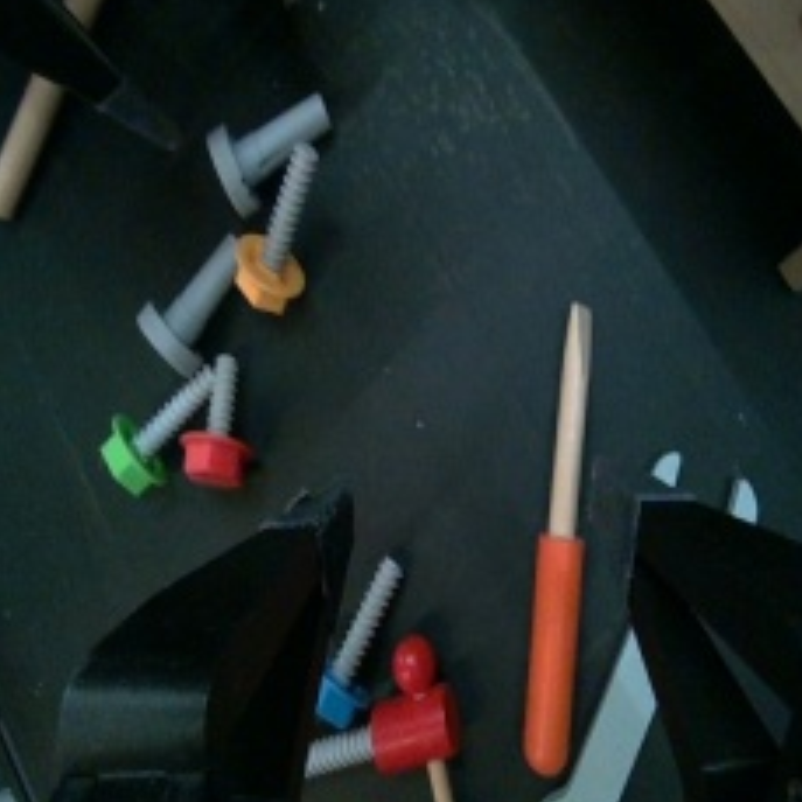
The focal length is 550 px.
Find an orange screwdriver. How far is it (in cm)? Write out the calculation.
Pixel: (562, 555)
Edge pixels: (541, 539), (580, 542)
Apparent span = √((580 − 541)² + (542 − 539)²) = 39 px
Actual span ≈ 1.6 cm
Depth = focal length × actual span / apparent span = 550 × 1.6 / 39 = 22.6 cm
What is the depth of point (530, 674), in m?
0.245
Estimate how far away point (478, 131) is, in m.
0.266
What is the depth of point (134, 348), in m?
0.305
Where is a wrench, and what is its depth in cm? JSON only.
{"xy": [621, 726], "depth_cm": 23.9}
